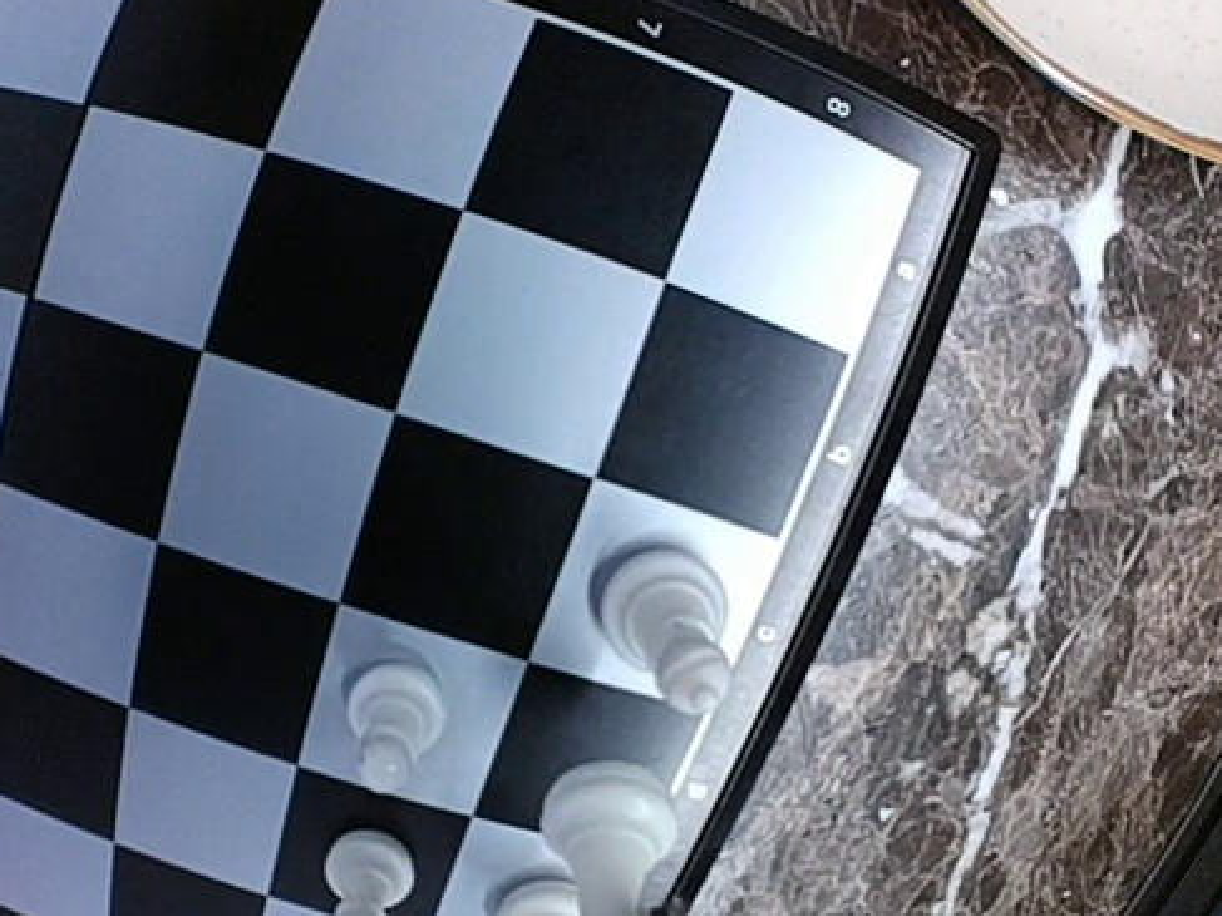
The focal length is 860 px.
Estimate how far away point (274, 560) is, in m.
0.129
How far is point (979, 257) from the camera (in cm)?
14.4
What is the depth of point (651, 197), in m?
0.122
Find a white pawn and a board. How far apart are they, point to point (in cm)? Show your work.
White pawn: at (392, 703), depth ≈ 12.8 cm
Board: at (297, 272), depth ≈ 11.9 cm
Difference across the image ≈ 6.6 cm
Depth difference = 12.8 - 11.9 = 0.9 cm
Total distance = √(difference across the image² + depth difference²) = √(6.6² + 0.9²) = 6.7 cm
